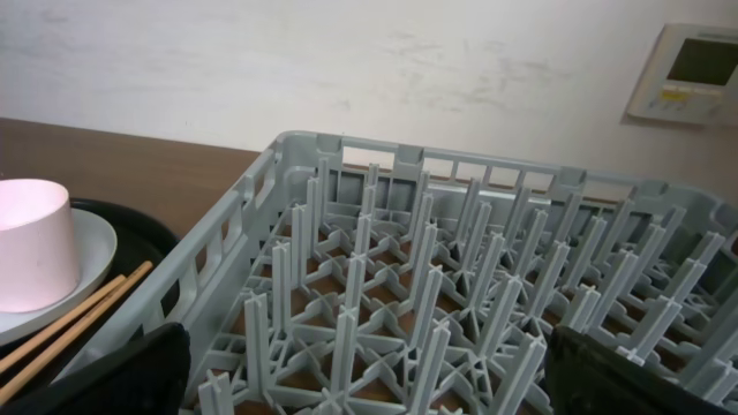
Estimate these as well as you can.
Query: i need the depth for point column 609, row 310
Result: 36.3 cm
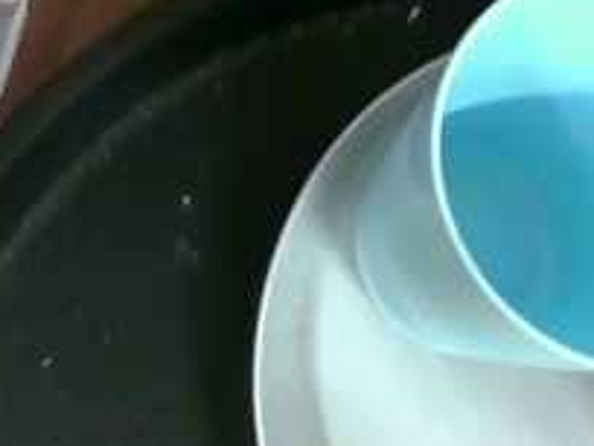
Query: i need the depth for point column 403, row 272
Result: 21.2 cm
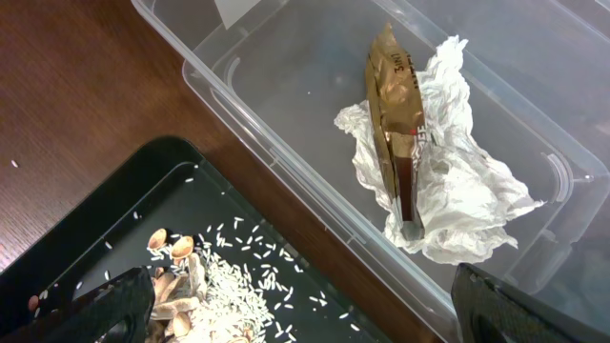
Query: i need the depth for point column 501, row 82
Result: 26.0 cm
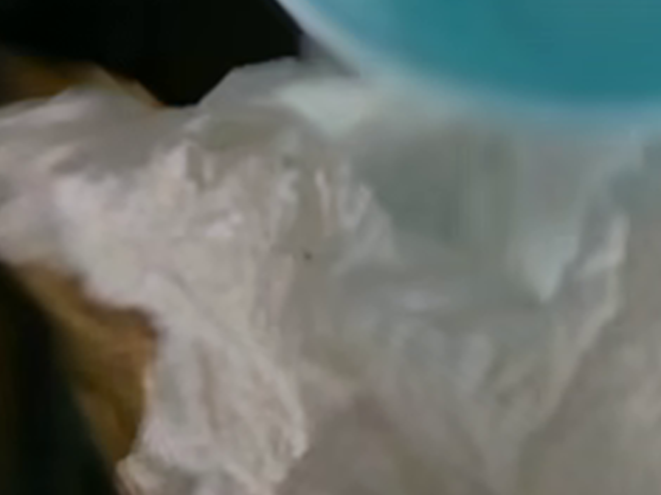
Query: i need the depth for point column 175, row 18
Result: 19.3 cm
